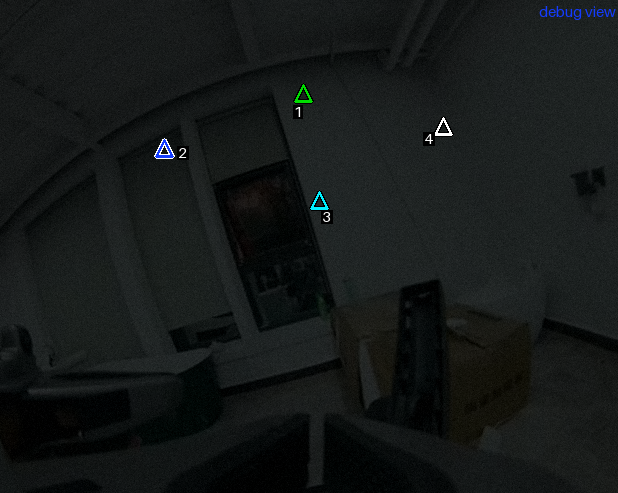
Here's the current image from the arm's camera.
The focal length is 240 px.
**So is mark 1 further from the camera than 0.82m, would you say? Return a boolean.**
true

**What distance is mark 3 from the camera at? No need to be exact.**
1.9m

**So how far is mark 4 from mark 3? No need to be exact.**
1.3m

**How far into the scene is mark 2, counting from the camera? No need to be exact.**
2.1m

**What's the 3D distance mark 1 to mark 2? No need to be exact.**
1.4m

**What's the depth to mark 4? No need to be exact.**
1.9m

